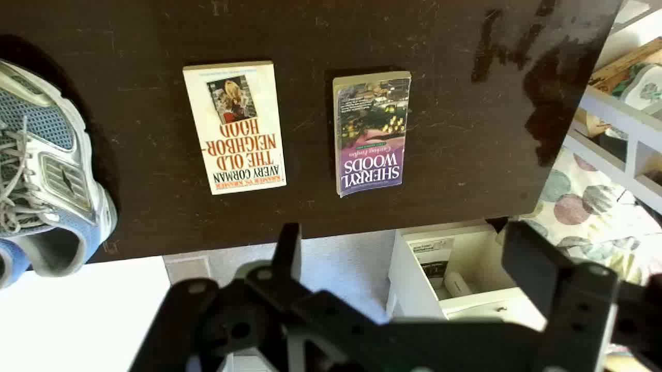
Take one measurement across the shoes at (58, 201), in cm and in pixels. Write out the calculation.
Physical size ≈ 23.8 cm
Edge pixels: (58, 90), (58, 276)
Apparent size = 276 - 90 = 186 px
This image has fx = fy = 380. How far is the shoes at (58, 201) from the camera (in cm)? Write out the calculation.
Depth = focal length · physical size / apparent size = 380 · 23.8 / 186 = 48.6 cm
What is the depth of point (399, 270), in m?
1.575
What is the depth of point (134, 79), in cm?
45.7
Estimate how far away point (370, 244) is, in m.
1.612
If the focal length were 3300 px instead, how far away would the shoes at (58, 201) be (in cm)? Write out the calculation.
Depth = focal length · physical size / apparent size = 3300 · 23.8 / 186 = 422.3 cm
